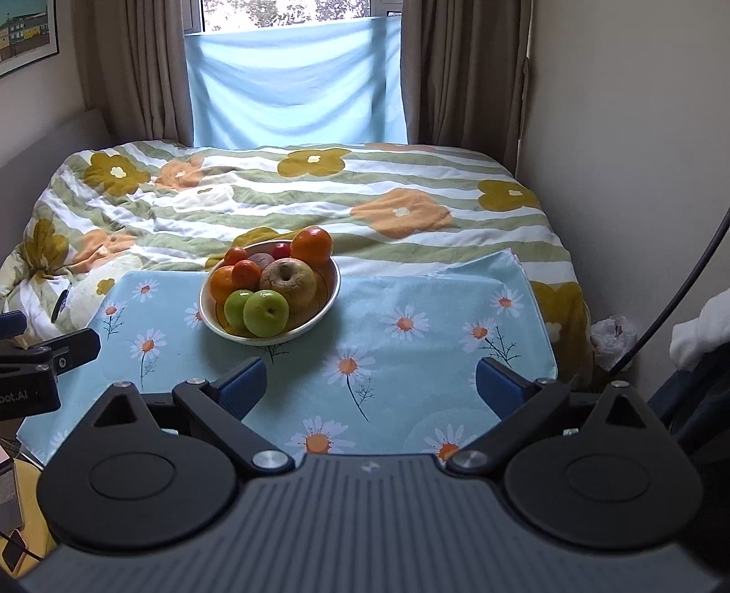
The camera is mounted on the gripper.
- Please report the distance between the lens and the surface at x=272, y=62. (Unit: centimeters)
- 136.7 cm.
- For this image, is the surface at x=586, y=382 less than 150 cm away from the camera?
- Yes.
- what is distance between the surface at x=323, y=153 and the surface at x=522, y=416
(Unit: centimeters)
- 133.3 cm.
